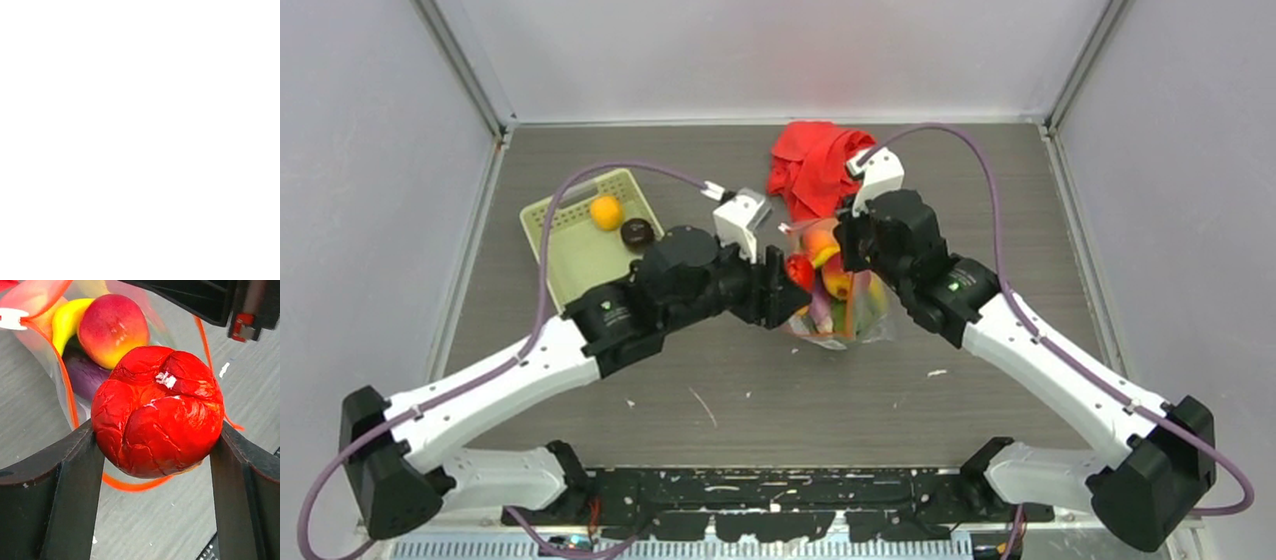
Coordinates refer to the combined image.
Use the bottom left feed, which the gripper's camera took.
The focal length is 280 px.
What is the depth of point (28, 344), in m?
0.339
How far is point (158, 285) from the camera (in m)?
0.169
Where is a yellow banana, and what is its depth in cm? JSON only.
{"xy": [68, 323], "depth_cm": 30.2}
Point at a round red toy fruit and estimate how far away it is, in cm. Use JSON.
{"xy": [158, 411], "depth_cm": 10.8}
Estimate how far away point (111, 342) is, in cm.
26.7
